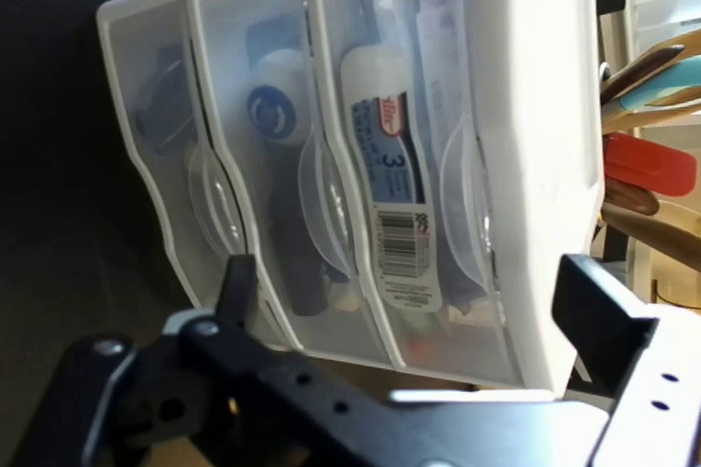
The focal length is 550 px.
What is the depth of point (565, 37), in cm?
25.8
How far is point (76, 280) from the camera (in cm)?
23.4
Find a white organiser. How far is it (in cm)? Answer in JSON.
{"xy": [388, 69], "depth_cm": 17.4}
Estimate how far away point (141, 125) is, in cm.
24.6
